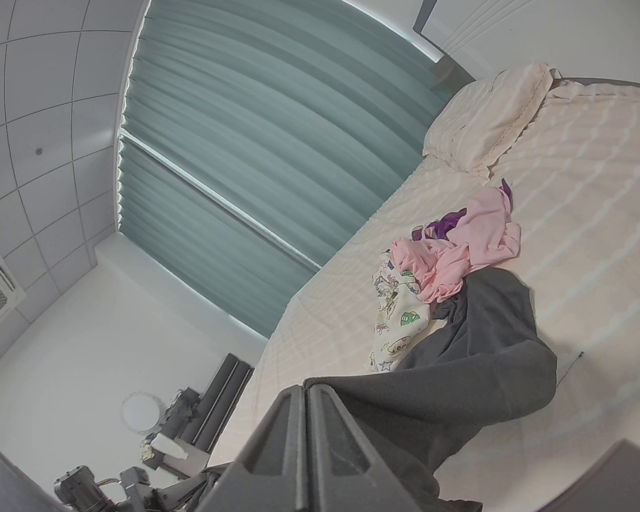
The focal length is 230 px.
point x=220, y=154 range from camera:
1727 mm
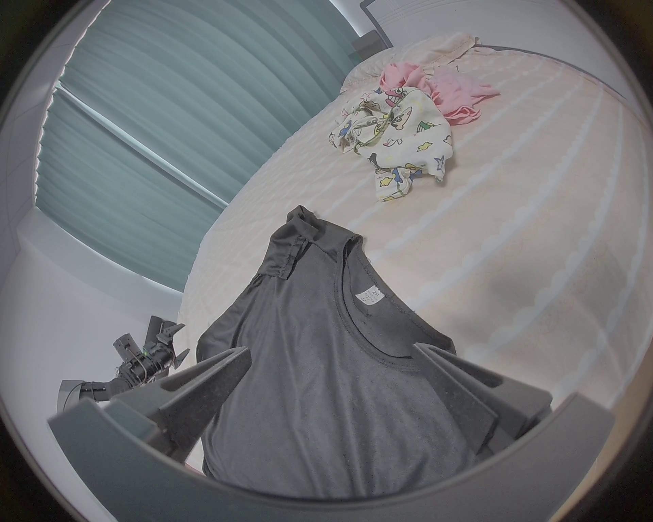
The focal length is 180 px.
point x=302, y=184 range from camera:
471 mm
